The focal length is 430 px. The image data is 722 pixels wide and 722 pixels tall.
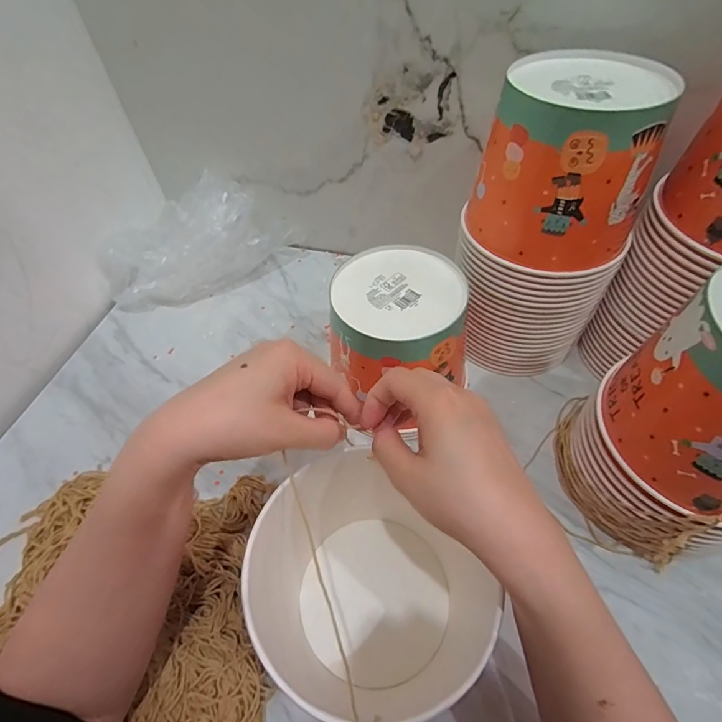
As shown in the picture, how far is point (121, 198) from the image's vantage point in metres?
0.580

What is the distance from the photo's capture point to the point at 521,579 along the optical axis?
0.694 ft

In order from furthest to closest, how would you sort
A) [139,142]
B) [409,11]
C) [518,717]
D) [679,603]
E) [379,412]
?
[139,142] > [409,11] > [679,603] > [518,717] > [379,412]

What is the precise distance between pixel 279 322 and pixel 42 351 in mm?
297

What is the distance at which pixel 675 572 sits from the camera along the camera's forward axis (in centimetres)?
37.7

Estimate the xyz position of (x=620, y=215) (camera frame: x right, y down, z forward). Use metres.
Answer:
(0.217, -0.122, 0.358)

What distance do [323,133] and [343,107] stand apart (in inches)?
1.70

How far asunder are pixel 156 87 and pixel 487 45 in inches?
15.76

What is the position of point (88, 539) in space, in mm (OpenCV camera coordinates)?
(-168, 111, 265)

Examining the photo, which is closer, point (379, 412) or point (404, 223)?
point (379, 412)

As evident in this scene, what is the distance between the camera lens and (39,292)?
522mm

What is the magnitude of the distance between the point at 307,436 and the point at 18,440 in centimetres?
43.0

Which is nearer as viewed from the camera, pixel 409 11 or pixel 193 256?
pixel 409 11

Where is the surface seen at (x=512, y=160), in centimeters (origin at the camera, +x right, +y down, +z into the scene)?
(12.5, -16.6, 35.4)

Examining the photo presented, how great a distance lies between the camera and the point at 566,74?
1.184 ft

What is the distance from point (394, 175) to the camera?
549 millimetres

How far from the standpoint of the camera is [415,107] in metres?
0.478

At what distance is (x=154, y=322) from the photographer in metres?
0.601

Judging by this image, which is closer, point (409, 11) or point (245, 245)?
point (409, 11)

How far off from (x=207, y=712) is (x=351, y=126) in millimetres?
589

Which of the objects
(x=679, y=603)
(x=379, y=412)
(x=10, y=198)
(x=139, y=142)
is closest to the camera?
(x=379, y=412)

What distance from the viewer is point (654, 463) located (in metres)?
0.321

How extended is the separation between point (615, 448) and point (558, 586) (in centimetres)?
17.9
